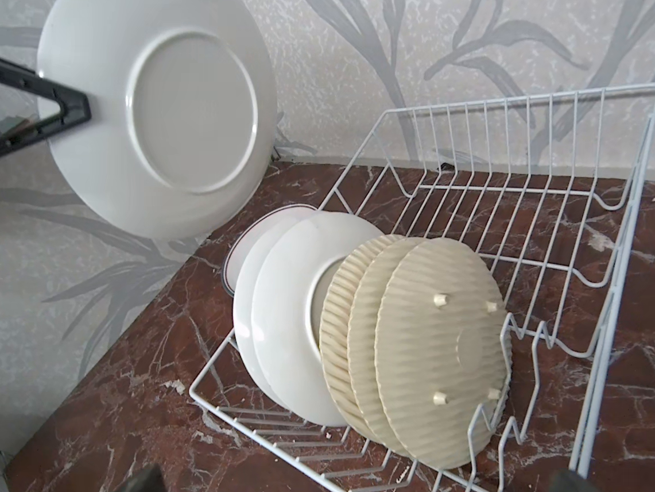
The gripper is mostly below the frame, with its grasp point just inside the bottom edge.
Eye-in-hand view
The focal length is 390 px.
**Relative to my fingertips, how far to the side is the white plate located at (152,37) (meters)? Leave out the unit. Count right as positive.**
-0.136

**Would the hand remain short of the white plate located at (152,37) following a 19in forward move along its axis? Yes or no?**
no

